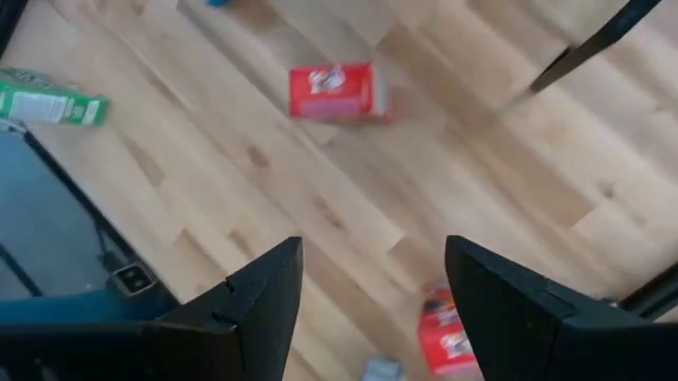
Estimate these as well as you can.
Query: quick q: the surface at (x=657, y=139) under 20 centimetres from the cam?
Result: No.
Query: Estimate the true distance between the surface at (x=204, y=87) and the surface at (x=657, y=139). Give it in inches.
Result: Approximately 20.3 inches.
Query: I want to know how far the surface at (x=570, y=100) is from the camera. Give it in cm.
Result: Approximately 34.6 centimetres.
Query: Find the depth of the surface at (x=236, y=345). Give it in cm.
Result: Approximately 5.9 centimetres.
